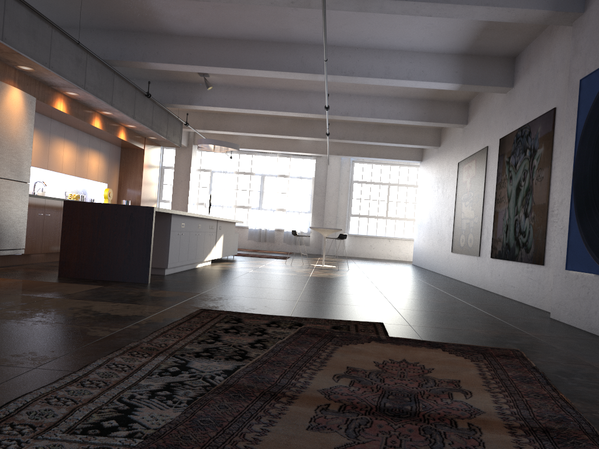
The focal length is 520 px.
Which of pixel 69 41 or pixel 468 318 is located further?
pixel 69 41

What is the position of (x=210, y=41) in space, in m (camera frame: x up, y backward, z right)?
(3.30, -8.77, -1.88)

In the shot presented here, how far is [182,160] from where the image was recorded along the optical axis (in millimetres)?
17382

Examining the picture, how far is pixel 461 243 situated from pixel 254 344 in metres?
8.61

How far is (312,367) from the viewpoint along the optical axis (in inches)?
113

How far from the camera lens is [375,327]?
4435mm

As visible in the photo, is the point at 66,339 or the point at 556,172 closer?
the point at 66,339

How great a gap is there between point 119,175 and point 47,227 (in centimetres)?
409

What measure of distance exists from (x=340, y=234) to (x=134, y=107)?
16.7 feet

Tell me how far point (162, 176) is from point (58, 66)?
43.9ft

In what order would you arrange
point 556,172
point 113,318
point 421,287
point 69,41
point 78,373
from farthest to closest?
point 421,287, point 69,41, point 556,172, point 113,318, point 78,373

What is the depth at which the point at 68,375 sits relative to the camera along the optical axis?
242cm

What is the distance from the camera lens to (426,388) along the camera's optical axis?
2.63 m

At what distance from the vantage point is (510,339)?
4383 mm

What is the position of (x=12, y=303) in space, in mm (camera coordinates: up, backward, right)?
(-567, -4361, -2601)

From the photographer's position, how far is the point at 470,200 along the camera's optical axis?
10.9m

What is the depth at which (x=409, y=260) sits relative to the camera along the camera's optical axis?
798 inches

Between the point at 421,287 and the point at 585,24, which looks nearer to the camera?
the point at 585,24

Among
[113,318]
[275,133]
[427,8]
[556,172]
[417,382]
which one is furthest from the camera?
[275,133]

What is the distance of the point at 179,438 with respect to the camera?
178 cm

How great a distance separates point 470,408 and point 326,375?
75 cm

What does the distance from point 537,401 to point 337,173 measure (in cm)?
1776

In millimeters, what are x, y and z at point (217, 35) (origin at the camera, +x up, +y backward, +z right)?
(3355, -8665, -1737)
